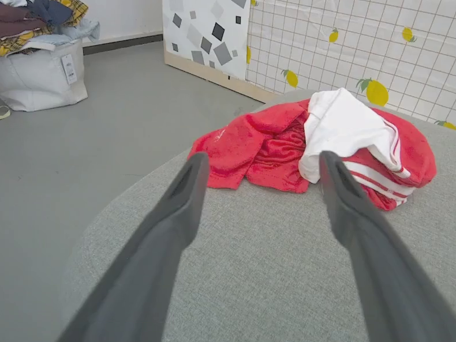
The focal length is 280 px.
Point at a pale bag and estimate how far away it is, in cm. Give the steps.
Location: (35, 79)
Edge pixels: (30, 53), (43, 110)
Apparent size = √((43 - 30)² + (110 - 53)²) = 58 px
Actual size ≈ 22.1 cm
Distance from the camera = focal length × actual size / apparent size = 280 × 22.1 / 58 = 106.7 cm
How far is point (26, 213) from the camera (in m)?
0.70
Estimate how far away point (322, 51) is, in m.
1.04
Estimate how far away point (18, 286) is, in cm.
55.7
